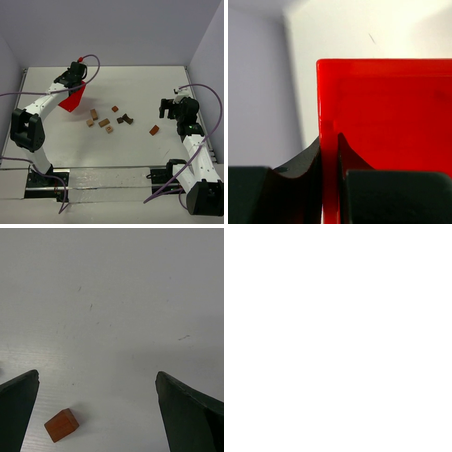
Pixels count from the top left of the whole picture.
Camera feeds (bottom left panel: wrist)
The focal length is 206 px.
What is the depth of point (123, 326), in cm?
31.5
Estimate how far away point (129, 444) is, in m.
0.28
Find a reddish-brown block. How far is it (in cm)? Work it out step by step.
Position in the image: (61, 424)
Edges: (55, 415), (67, 435)
Size in pixels = √((67 - 55)² + (435 - 415)²) = 23 px
Physical size ≈ 2.9 cm
Distance from the camera = focal length · physical size / size in pixels = 206 · 2.9 / 23 = 26.0 cm
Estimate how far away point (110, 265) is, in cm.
33.7
